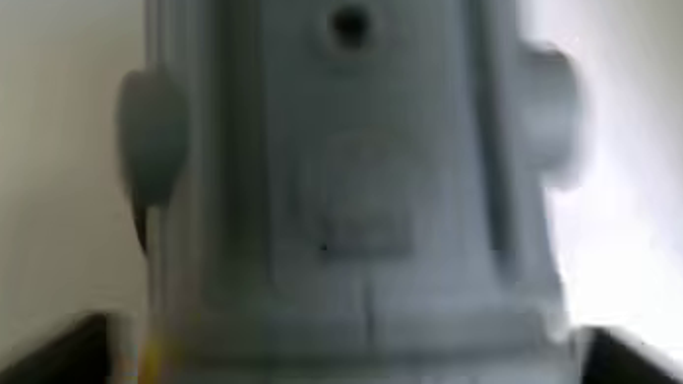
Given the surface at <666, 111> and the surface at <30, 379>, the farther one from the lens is the surface at <666, 111>.
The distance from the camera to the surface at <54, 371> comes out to 93 mm.
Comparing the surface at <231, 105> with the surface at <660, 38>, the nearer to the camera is the surface at <231, 105>.
